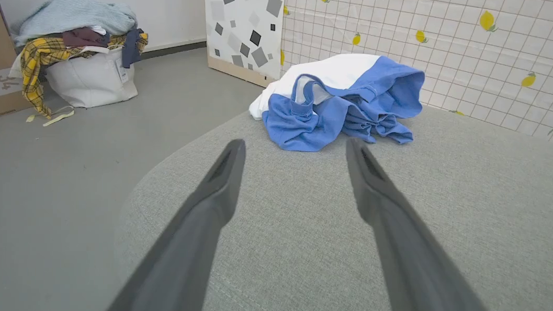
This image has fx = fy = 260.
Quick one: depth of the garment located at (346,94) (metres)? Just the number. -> 0.385
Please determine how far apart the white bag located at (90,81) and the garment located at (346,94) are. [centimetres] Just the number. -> 113.0
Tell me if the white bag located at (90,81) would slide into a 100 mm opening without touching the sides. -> no
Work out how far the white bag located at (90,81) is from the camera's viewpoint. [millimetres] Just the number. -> 1046
